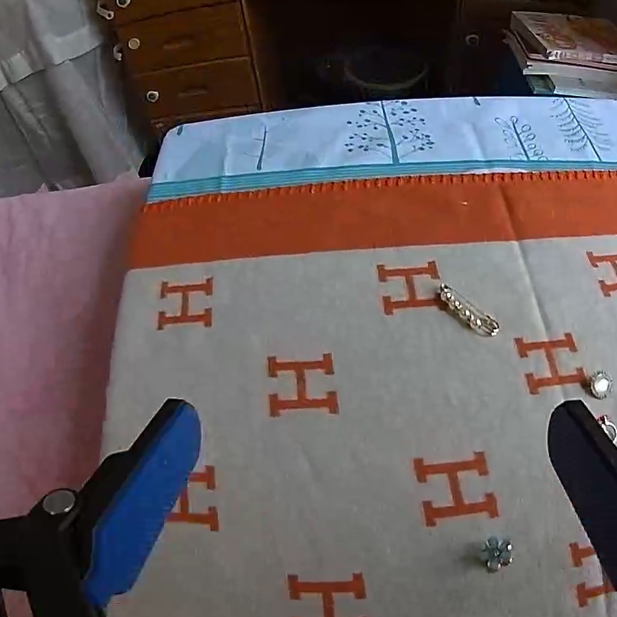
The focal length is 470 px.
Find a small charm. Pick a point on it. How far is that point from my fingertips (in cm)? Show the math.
Where the fingertips would meet: at (368, 401), depth ≈ 13.1 cm
Small charm: at (479, 321), depth ≈ 32.9 cm
Forward = object depth − fingertip depth = 32.9 − 13.1 = 19.8 cm
Right of the fingertips ≈ 7.9 cm
Down from the fingertips ≈ -0.5 cm
Distance = √(forward² + right² + down²) = √(19.8² + 7.9² + (-0.5)²) = 21.3 cm
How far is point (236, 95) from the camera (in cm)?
114.3
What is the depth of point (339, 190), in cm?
40.7
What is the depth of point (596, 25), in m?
0.815
